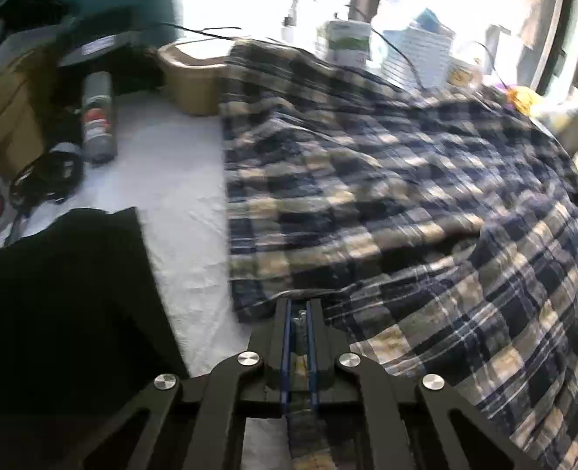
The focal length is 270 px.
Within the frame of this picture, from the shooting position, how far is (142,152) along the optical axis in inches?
8.20

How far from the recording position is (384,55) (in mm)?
349

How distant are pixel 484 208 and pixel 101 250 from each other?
0.887ft

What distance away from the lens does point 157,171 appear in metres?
0.191

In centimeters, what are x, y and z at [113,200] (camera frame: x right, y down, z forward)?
(-13.2, -2.6, 16.9)

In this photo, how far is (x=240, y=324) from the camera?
122mm

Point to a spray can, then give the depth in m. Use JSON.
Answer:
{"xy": [100, 118], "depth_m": 0.172}

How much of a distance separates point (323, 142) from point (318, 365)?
0.169 m

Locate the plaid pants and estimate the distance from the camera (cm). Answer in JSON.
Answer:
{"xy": [409, 221], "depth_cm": 15.7}

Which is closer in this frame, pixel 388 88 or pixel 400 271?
pixel 400 271

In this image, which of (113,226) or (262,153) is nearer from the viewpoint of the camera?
(113,226)

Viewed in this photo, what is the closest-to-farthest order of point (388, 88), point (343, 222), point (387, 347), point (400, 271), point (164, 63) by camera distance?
1. point (387, 347)
2. point (400, 271)
3. point (343, 222)
4. point (164, 63)
5. point (388, 88)

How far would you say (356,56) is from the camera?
271 millimetres

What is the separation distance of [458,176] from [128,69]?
0.350m

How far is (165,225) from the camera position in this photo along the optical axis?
157mm

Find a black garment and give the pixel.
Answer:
(52, 300)

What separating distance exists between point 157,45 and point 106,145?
0.178 m

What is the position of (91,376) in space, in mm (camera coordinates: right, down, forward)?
(-88, 61, 81)

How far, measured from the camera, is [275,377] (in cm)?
6.9

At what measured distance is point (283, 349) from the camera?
0.081 metres
